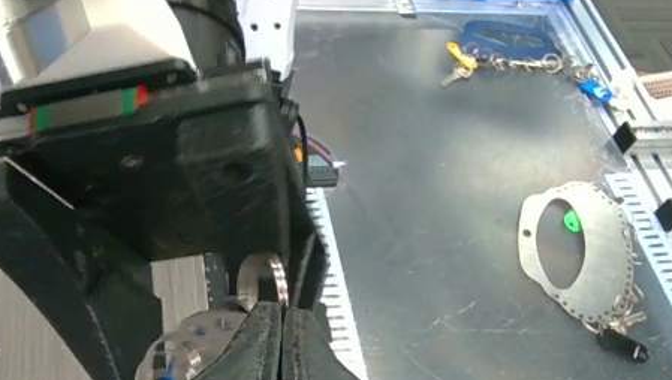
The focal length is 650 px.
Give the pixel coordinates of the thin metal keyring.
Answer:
[273, 265]

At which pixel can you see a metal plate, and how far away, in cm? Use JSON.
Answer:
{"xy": [573, 241], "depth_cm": 69.5}

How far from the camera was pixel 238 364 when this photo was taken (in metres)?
0.100

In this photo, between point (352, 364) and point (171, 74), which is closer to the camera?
point (171, 74)

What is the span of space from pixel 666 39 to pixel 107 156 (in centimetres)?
275.0

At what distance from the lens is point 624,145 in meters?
0.795

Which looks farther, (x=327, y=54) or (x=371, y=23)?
(x=371, y=23)

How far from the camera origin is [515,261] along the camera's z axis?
0.665m

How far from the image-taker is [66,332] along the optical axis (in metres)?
0.183

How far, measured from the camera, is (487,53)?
859mm

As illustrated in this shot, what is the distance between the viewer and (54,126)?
155 millimetres

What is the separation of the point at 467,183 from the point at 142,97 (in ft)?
1.949

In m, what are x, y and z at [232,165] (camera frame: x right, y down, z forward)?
(-0.025, -0.006, 0.153)

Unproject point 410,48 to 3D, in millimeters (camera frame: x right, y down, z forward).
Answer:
(92, -176, 838)

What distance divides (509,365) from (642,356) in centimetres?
13.5

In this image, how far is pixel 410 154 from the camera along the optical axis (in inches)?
28.60

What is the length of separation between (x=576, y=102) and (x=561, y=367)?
372 millimetres

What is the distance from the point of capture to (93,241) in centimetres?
18.9

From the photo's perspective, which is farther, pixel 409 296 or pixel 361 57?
pixel 361 57
